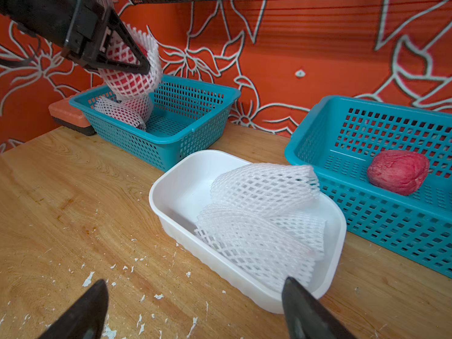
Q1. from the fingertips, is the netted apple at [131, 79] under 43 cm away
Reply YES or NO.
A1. YES

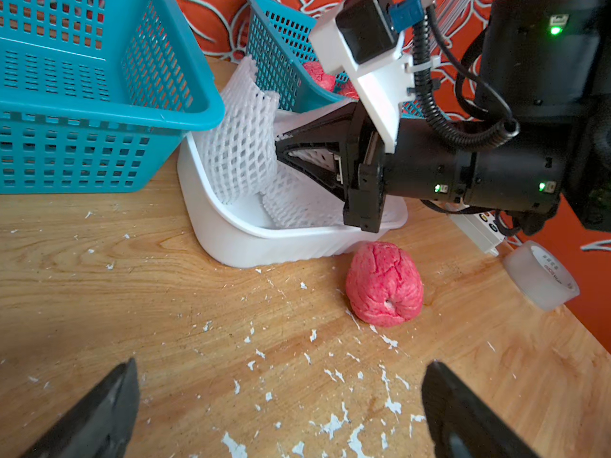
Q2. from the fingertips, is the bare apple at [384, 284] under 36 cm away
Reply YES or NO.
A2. YES

